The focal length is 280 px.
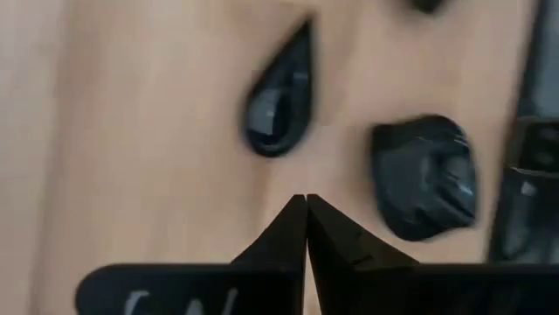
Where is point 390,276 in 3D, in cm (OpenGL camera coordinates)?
(1.6, -1.7, -4.0)

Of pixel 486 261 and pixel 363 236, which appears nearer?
pixel 363 236

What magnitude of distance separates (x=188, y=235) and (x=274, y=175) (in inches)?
2.80

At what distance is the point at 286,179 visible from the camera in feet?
0.660

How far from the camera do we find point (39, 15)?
16.5 cm

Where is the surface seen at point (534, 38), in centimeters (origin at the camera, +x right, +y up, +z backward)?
(21.2, 10.2, -23.5)

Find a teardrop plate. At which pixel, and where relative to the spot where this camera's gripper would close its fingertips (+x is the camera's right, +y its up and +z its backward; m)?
(279, 101), offset (-0.011, 0.058, -0.075)

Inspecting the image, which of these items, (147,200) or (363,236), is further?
(147,200)

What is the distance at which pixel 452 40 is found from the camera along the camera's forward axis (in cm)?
22.0

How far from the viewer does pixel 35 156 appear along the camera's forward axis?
0.169 m

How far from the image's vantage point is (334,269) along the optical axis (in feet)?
0.220

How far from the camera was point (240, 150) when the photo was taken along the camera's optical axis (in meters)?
0.193

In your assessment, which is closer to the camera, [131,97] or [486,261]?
[131,97]

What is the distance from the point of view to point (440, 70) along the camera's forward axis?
22.0 centimetres

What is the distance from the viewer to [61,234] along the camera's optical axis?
0.175 m

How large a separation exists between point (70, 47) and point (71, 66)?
1.1 cm

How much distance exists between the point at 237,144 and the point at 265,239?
0.129m

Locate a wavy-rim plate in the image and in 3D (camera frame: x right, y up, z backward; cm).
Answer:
[425,175], at (10.1, -1.0, -19.6)

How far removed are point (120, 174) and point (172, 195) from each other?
0.034 metres
